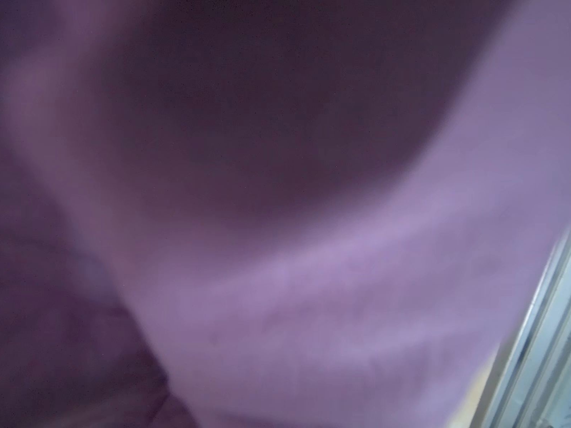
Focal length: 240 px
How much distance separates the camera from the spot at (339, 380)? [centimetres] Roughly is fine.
about 11 centimetres

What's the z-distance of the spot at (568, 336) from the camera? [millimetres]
about 173 millimetres

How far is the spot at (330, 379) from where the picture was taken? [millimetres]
about 69 millimetres

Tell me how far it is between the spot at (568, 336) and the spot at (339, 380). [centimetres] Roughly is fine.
about 20 centimetres

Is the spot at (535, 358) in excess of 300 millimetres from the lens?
no

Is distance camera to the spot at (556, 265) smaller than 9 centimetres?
no

